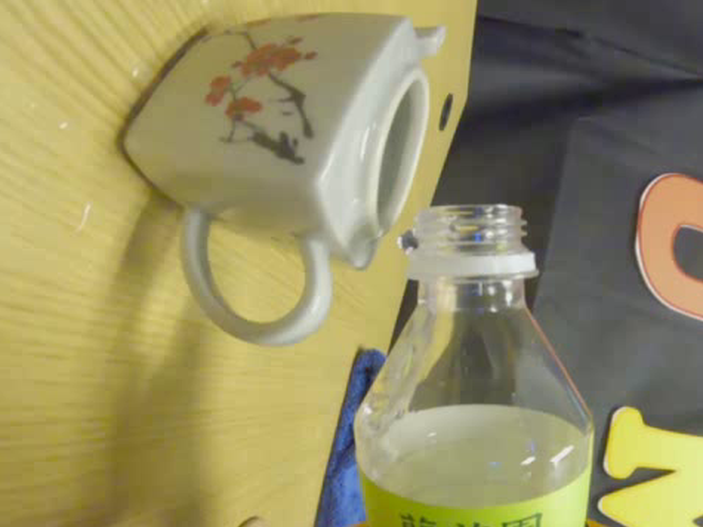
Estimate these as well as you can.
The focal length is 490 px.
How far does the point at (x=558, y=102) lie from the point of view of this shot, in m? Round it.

0.78 metres

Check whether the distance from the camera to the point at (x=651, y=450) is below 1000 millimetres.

yes

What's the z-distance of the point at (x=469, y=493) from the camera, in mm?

88 millimetres

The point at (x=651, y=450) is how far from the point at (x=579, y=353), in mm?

206 millimetres

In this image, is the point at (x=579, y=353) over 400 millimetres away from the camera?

yes

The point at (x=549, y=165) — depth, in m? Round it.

0.73 metres

